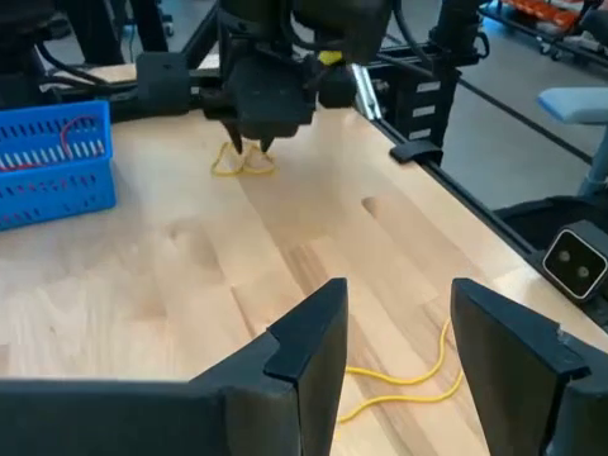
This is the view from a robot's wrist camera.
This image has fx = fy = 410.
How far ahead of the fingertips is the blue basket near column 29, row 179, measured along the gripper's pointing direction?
0.212 metres
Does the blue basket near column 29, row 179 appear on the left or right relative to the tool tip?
Left
